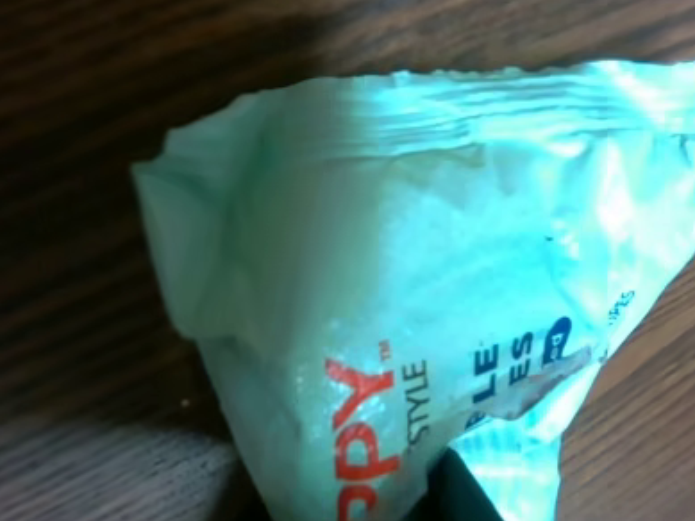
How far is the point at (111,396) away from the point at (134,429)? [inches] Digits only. 0.3
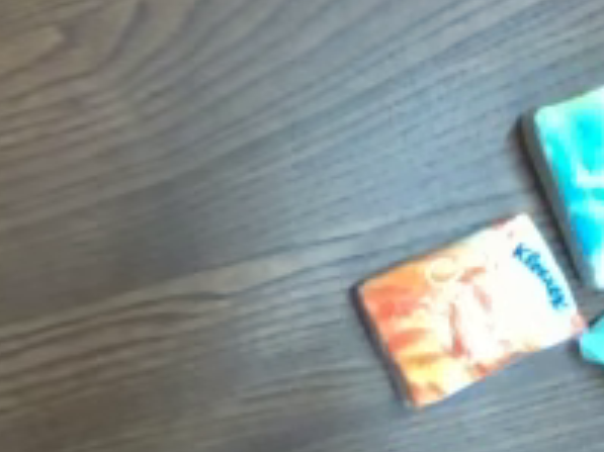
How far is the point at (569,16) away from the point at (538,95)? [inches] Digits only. 1.5
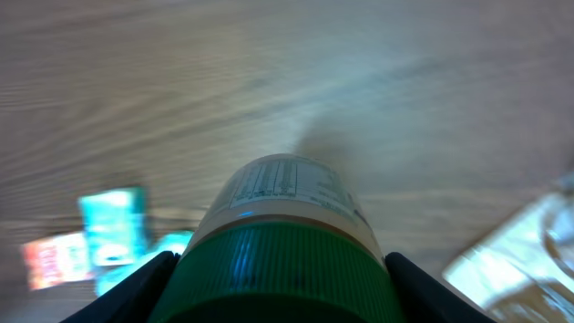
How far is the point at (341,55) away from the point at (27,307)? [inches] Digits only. 18.0
